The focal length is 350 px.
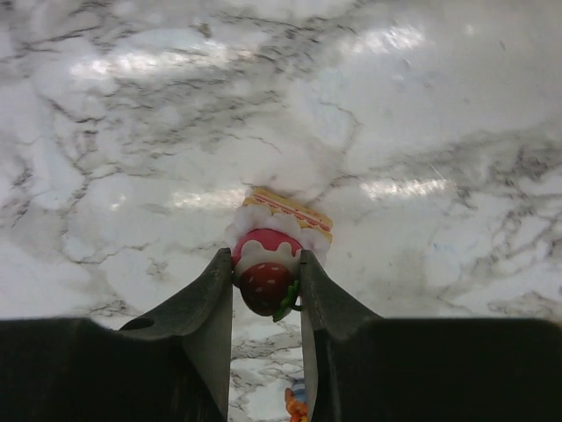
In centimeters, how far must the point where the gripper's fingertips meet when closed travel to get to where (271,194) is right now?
5.2

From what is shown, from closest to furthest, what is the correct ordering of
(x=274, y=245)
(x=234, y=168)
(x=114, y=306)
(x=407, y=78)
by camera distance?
1. (x=274, y=245)
2. (x=407, y=78)
3. (x=234, y=168)
4. (x=114, y=306)

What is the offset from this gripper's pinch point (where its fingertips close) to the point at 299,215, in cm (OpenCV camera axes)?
(1.4, -1.8, 3.5)

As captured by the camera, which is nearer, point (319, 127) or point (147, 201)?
point (319, 127)

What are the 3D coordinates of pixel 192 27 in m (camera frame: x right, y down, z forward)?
(-0.044, -0.090, 0.166)

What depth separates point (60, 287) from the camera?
22.8 cm

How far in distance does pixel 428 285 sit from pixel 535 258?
0.062 m

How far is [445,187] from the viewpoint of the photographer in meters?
0.187

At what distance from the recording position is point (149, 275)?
219mm

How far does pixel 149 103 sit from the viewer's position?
0.181 m

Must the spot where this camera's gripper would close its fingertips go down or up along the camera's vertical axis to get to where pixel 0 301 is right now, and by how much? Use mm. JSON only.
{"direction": "down", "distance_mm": 41}

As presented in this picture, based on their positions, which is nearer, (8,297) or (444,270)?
(444,270)

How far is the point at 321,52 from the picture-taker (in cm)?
16.7

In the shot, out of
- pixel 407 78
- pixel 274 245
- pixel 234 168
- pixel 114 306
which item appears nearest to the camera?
pixel 274 245

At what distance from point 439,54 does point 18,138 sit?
229mm

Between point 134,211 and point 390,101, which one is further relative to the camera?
point 134,211

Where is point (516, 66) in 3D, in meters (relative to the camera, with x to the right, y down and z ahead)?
(0.112, -0.070, 0.163)

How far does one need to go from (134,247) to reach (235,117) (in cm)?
10.3

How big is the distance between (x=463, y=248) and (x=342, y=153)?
9.1 centimetres

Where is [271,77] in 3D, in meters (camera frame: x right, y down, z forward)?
(-0.006, -0.068, 0.172)

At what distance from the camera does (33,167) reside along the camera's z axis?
0.198 m

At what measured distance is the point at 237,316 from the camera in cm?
8.0

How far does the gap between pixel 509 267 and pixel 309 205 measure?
125 mm

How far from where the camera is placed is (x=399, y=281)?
20.9cm

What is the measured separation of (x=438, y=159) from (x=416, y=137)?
17 millimetres

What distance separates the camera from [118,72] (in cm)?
17.6

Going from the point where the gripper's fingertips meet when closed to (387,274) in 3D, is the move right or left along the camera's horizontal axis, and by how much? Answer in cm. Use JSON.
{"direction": "right", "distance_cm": 6.9}
